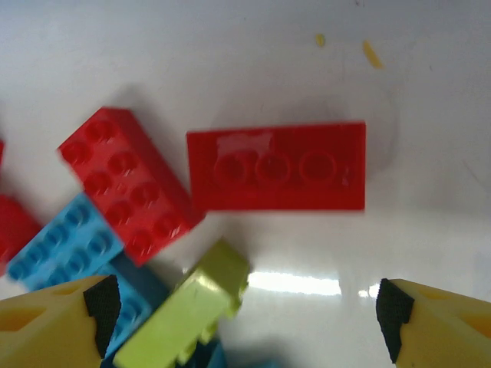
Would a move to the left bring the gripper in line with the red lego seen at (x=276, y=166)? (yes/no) no
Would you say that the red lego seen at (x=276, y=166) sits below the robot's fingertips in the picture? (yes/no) no
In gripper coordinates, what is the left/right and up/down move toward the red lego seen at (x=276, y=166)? 1.0 cm right; 2.9 cm up
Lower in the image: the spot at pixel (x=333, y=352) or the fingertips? the spot at pixel (x=333, y=352)
